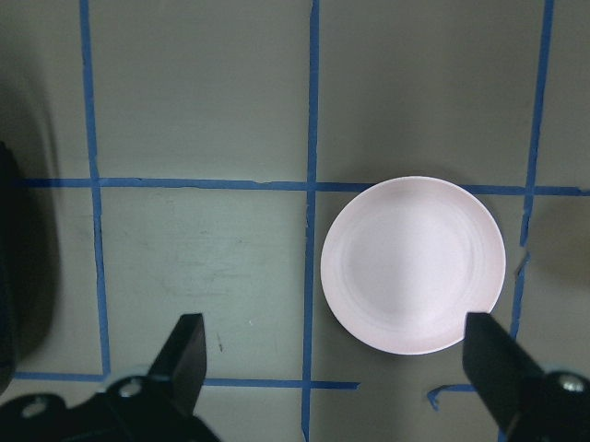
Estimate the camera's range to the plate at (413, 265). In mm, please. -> 481mm
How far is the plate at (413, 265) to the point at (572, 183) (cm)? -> 19.3cm
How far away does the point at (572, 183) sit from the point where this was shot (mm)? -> 468mm
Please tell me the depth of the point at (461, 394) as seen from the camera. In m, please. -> 0.511m
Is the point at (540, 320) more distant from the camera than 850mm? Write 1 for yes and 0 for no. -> 0
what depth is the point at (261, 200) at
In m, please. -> 0.475m
